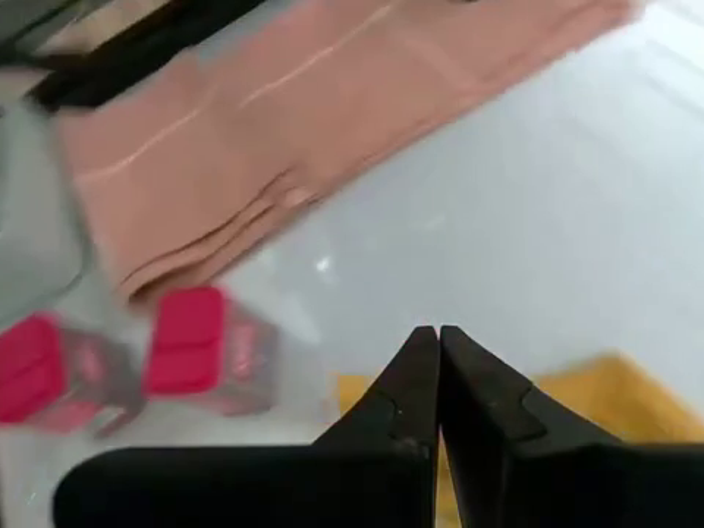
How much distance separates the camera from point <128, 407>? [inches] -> 14.3in.
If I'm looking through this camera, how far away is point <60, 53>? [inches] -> 22.1in.
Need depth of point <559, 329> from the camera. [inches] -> 12.0in.
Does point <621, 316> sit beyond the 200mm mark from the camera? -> Yes.
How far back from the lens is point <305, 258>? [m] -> 0.391m.
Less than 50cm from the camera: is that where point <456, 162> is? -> Yes.
